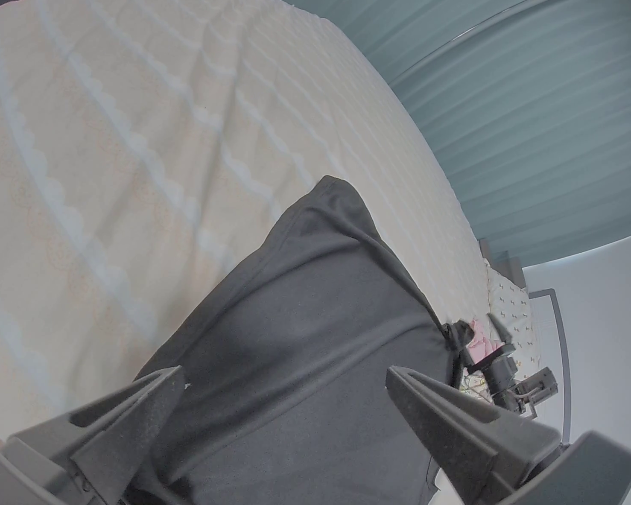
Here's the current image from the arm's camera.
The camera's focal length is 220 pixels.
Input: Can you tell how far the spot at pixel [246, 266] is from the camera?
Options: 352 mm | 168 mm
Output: 168 mm
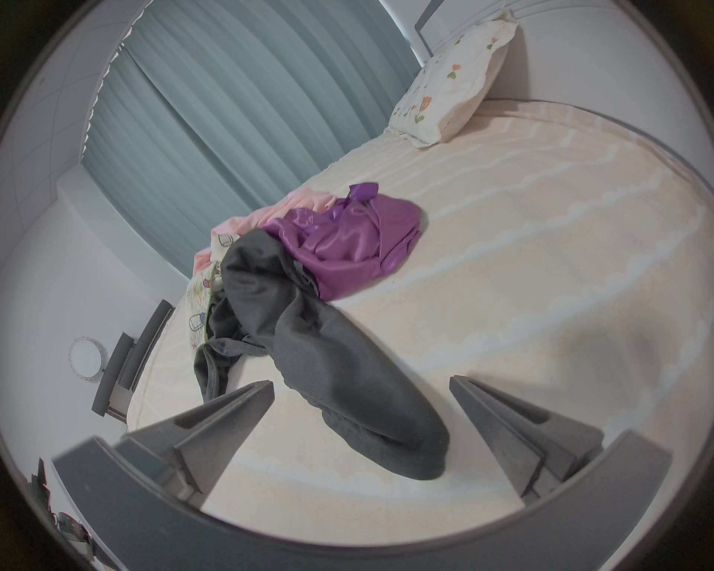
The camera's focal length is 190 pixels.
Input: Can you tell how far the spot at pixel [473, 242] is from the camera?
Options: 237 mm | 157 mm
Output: 157 mm
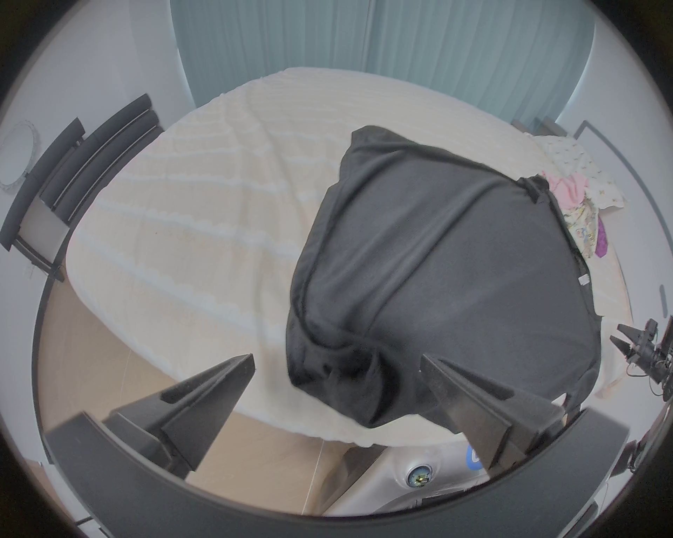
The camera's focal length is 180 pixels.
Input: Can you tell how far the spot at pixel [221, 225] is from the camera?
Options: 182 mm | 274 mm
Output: 182 mm
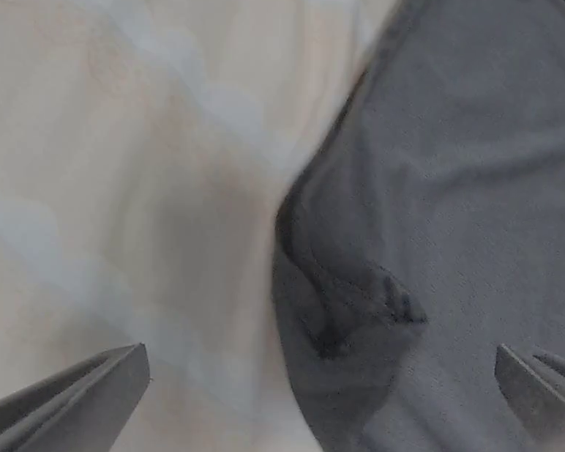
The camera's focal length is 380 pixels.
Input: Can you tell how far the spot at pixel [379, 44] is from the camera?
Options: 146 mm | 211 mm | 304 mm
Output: 146 mm
